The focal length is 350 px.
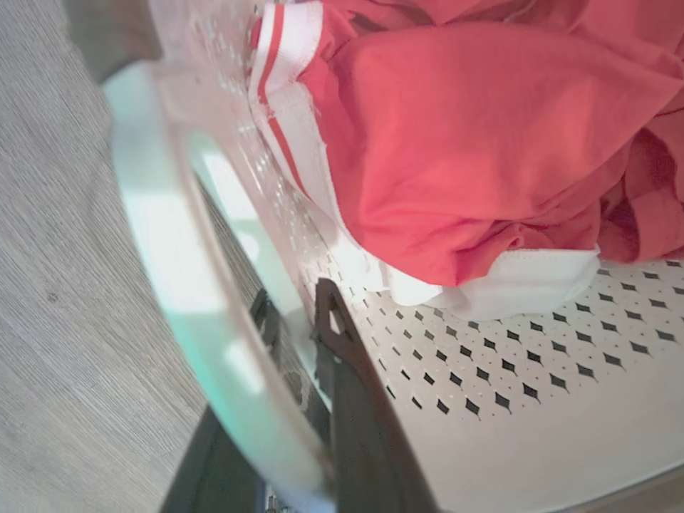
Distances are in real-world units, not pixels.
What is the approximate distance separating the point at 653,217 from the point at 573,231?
3.8 centimetres

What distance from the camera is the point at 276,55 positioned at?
0.12m

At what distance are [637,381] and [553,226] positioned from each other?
0.07 m

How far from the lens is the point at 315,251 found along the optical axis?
5.61 inches

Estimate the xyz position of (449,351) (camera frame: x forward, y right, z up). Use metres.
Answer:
(0.180, 0.053, -0.047)

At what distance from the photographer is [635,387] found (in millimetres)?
149

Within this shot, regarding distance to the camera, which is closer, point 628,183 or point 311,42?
point 311,42

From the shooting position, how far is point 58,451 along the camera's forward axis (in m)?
0.38

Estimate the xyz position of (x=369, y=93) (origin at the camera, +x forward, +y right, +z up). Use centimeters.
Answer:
(12.4, 1.0, 5.8)

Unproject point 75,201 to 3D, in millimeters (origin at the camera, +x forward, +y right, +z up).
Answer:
(285, -237, 49)

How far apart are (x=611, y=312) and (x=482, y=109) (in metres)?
0.13

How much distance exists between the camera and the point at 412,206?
14.2cm

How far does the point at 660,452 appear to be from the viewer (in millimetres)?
122

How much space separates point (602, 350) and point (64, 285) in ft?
1.35

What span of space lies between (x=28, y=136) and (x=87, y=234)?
93mm

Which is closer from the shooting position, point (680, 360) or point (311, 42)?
point (311, 42)

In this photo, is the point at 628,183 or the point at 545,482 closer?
the point at 545,482

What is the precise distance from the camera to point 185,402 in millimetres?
386

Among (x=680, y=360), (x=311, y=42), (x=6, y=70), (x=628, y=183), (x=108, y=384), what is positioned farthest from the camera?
(x=108, y=384)

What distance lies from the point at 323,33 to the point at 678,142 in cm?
16.4

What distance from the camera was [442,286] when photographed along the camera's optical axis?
7.29 inches

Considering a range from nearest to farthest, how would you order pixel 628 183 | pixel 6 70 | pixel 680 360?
1. pixel 680 360
2. pixel 628 183
3. pixel 6 70

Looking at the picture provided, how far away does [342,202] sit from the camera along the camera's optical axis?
134 millimetres
